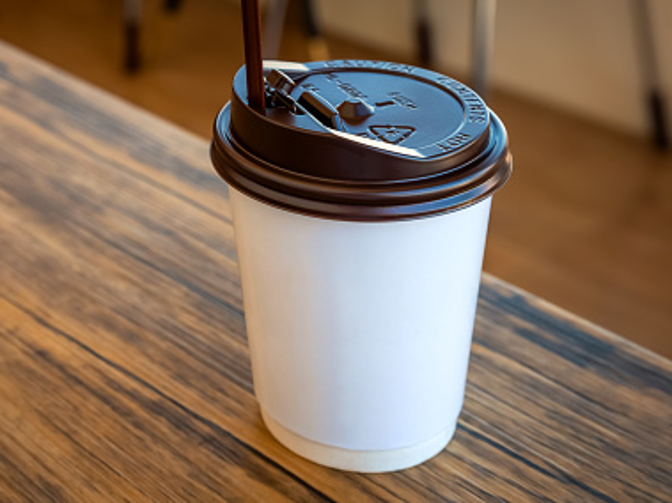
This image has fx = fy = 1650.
Query: Find the bigger object: the cup base or the white paper cup at (360, 252). Answer in a sentence.
Result: Taking the cup base and the white paper cup at (360, 252) at their real sizes, the bigger is the white paper cup.
Query: How long is the brown plastic lid physically in mm? Answer in a sentence.
Result: The longest measurement of the brown plastic lid is around 86 millimetres.
Query: From where this photo was taken, how far away is the brown plastic lid in mm? Answer in a sentence.
Result: From the lens, the brown plastic lid is about 475 millimetres away.
Query: will need to grip the white paper cup at (360, 252), how wide is it
Give it in mm. Answer in a sentence.
Result: The white paper cup at (360, 252) is approximately 74 millimetres in width.
